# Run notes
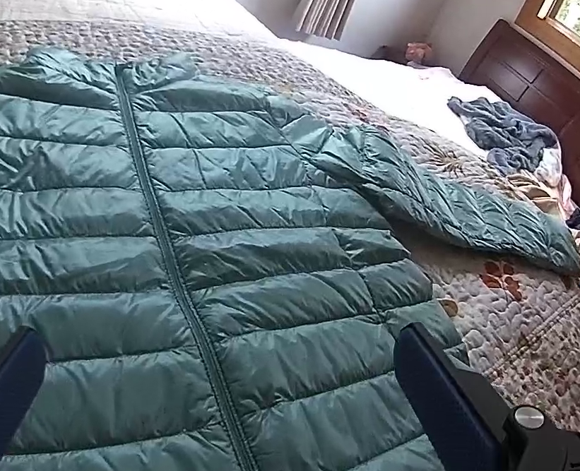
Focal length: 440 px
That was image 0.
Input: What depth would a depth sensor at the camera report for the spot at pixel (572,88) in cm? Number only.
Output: 203.3
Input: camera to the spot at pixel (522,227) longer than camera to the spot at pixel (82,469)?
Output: Yes.
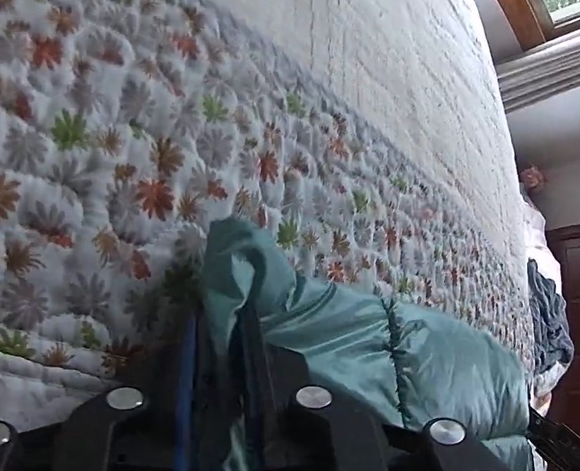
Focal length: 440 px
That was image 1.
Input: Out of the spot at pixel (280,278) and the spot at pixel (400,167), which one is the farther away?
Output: spot at pixel (400,167)
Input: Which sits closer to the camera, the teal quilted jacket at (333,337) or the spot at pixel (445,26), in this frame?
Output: teal quilted jacket at (333,337)
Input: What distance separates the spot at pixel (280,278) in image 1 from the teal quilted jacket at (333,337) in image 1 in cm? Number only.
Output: 3.2
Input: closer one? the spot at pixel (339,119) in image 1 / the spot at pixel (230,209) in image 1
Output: spot at pixel (230,209) in image 1
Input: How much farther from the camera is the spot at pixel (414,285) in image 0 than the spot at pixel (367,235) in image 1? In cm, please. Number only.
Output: 13.8
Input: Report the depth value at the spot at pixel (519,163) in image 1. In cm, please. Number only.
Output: 259.5
